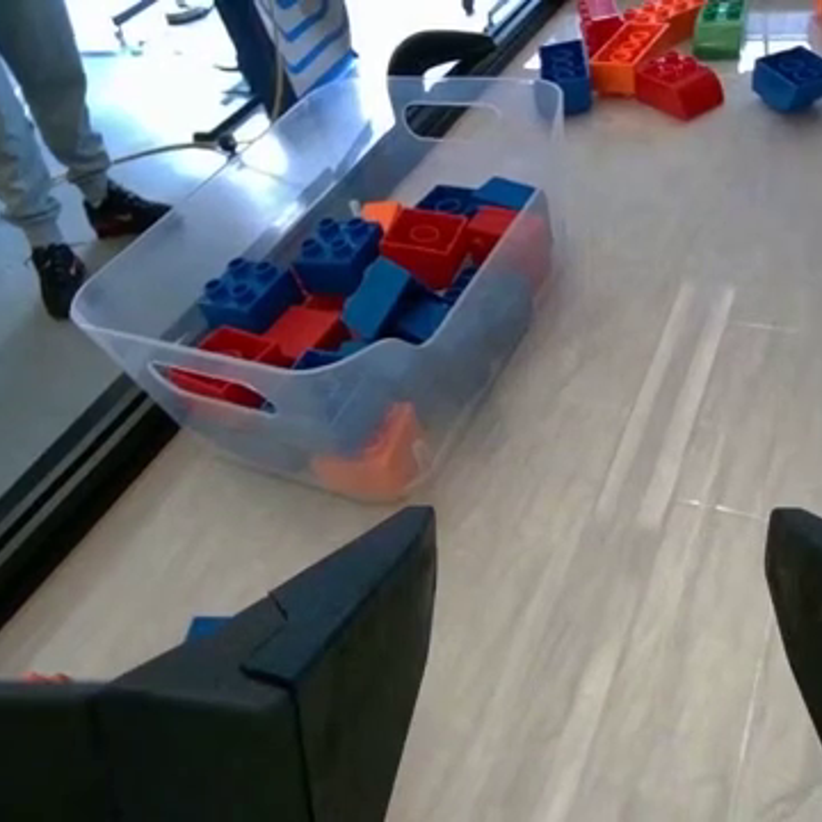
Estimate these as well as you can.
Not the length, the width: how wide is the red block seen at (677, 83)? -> Close to 3.8 cm.
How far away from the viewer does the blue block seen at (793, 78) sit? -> The camera is 42.2 cm from the blue block seen at (793, 78).
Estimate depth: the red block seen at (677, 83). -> About 44.8 cm from the camera.
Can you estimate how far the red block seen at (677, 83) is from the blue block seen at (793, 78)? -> Roughly 6.7 cm in a straight line.
